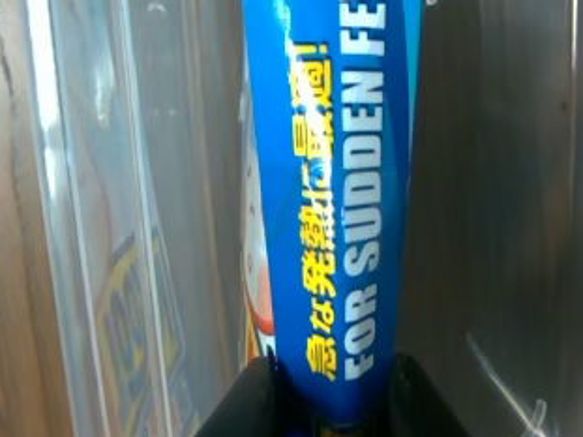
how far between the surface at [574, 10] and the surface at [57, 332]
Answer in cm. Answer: approximately 18.9 centimeters
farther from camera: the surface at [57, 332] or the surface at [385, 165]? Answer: the surface at [57, 332]
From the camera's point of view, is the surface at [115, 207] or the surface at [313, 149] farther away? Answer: the surface at [115, 207]
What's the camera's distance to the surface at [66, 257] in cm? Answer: approximately 19.2 centimeters
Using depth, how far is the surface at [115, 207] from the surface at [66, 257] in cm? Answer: approximately 2.2 centimeters
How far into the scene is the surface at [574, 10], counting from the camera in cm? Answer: approximately 17.7 centimeters
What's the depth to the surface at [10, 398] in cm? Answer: approximately 20.3 centimeters
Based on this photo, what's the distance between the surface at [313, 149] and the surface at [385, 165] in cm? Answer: approximately 0.8 centimeters
